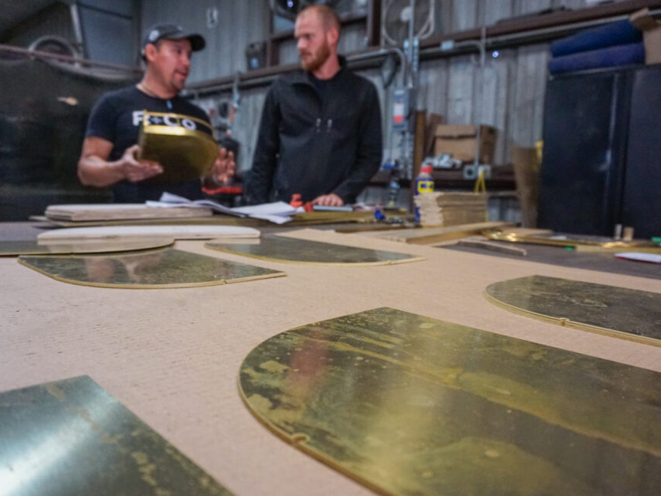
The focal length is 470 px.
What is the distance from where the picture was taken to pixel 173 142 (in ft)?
4.70

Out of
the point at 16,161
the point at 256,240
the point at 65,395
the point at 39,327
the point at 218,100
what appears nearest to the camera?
the point at 65,395

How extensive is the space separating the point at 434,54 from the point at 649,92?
1.97 m

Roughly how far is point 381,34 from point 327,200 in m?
3.17

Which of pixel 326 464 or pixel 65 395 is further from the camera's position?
pixel 65 395

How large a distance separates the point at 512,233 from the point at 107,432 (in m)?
1.37

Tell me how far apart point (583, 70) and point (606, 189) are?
83cm

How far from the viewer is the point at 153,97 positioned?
251cm

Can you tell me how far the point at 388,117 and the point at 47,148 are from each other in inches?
119

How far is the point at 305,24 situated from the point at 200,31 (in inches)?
204

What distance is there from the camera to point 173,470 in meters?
0.25

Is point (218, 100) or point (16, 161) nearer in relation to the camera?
point (16, 161)

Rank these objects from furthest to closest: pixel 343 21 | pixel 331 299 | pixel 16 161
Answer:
pixel 343 21
pixel 16 161
pixel 331 299

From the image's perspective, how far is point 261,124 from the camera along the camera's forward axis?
107 inches

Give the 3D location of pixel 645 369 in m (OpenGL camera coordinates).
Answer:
(0.26, -0.10, -0.39)

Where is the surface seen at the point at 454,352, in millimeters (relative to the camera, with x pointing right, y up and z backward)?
(111, -93, -415)

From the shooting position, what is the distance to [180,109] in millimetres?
2579

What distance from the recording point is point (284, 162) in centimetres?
268

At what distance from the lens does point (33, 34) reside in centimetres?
322

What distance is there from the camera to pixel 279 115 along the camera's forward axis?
271 centimetres

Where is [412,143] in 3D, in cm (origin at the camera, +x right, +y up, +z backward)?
(76, 96, -430)

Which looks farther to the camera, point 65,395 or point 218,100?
point 218,100

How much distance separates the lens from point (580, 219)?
10.6 ft
